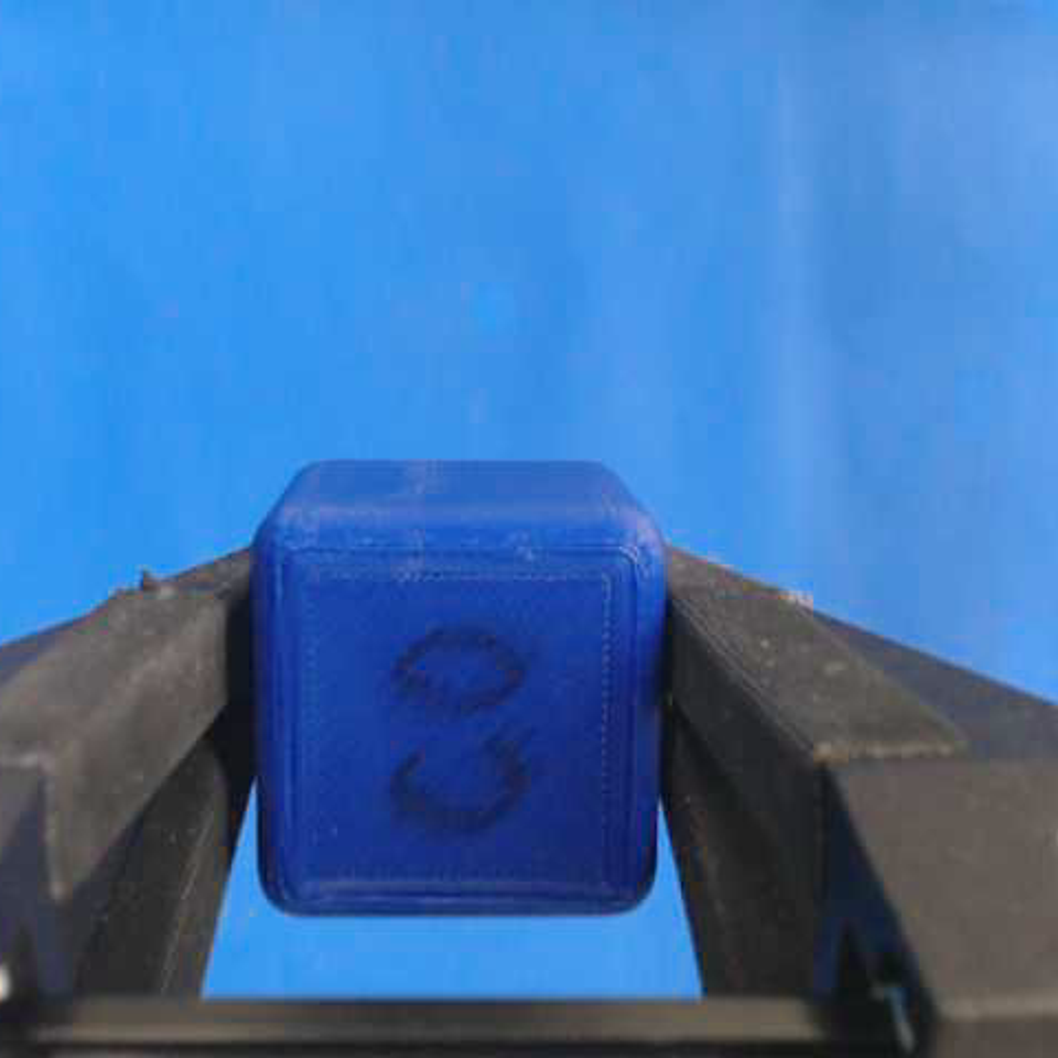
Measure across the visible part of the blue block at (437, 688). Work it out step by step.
Physical size ≈ 3.8 cm
Endpoints: (254, 688), (660, 688)
Apparent size = 660 - 254 = 406 px
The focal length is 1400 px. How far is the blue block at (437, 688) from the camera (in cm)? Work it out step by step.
Depth = focal length * physical size / apparent size = 1400 * 3.8 / 406 = 13.1 cm
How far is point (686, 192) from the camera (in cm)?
38.0
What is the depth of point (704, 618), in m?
0.129
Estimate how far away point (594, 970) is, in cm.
39.8
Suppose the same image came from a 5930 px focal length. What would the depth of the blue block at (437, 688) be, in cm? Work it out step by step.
Depth = focal length * physical size / apparent size = 5930 * 3.8 / 406 = 55.5 cm
